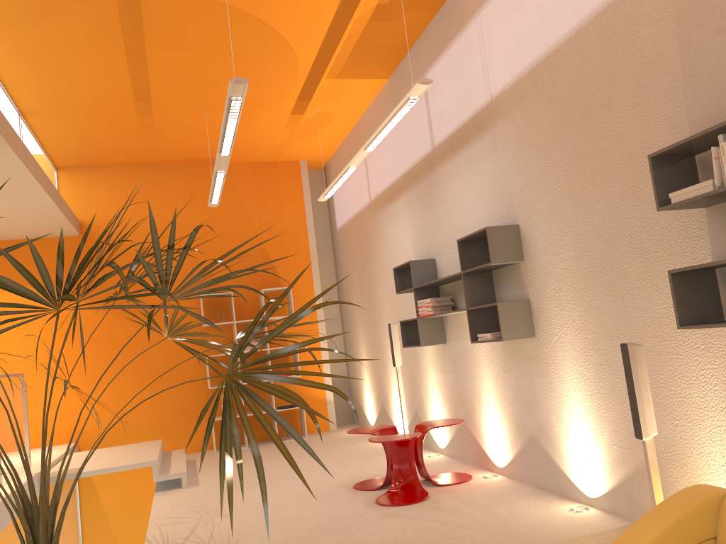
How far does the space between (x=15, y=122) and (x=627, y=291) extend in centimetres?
576

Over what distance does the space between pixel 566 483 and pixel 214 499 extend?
2891mm

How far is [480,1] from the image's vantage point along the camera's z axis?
464 centimetres

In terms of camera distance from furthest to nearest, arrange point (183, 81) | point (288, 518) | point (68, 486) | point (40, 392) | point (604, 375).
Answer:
1. point (40, 392)
2. point (68, 486)
3. point (183, 81)
4. point (288, 518)
5. point (604, 375)

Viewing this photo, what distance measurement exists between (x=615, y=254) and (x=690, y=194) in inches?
34.3

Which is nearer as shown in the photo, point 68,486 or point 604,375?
point 604,375

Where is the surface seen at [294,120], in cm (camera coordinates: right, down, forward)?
(-81, -180, 747)

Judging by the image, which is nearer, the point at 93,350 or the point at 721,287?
the point at 721,287

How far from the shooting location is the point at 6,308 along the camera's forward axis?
25.5 ft

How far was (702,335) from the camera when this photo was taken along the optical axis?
9.61ft

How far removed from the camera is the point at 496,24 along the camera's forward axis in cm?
445

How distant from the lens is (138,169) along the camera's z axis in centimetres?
844

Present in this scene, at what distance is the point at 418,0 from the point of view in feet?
16.8

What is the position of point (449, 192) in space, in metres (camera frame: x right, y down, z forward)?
(0.74, -0.69, 5.42)

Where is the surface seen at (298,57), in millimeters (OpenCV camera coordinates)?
(-597, -2001, 5845)

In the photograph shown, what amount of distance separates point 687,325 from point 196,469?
5.60 meters

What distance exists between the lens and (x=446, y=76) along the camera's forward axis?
17.3 feet

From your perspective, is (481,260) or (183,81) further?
(183,81)

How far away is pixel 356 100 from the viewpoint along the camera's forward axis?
707 cm

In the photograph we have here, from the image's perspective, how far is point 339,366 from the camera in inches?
367

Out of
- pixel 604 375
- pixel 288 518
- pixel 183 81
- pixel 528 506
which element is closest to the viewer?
pixel 604 375

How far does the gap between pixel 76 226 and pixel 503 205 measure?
5.66 m

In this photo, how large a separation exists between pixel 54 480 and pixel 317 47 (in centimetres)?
456
